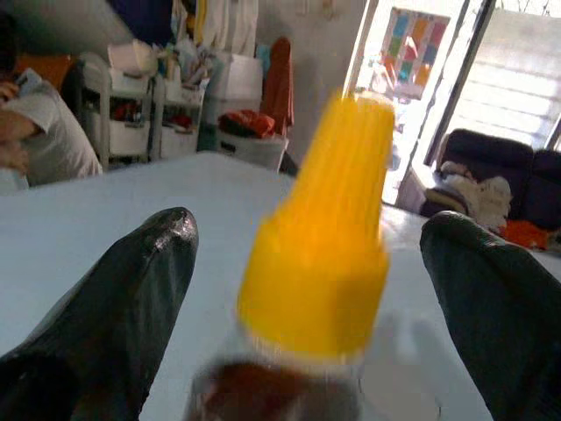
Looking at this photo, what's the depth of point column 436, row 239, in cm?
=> 9.1 cm.
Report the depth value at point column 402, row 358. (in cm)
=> 24.8 cm.
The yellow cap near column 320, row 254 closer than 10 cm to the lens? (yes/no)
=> Yes.
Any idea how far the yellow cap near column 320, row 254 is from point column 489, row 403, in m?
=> 0.047 m.
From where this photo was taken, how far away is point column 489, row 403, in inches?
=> 2.9 in.
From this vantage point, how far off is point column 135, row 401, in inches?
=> 2.7 in.
